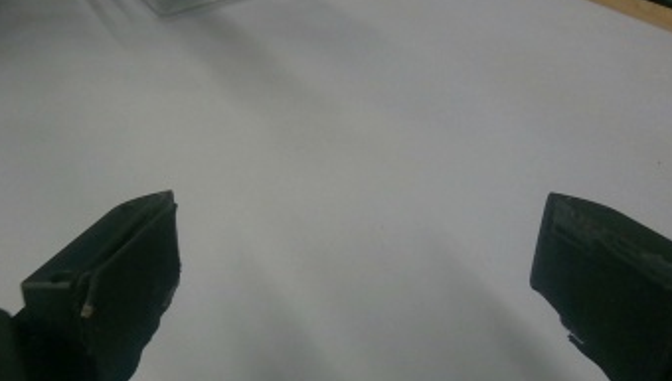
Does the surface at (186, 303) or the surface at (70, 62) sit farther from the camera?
surface at (70, 62)
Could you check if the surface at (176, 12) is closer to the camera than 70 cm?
Yep
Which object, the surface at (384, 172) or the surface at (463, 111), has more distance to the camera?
surface at (463, 111)
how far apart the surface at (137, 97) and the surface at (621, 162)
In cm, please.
28.5
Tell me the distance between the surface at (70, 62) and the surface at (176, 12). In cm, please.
9.6
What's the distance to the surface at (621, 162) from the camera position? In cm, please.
23.9
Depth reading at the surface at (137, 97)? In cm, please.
26.8
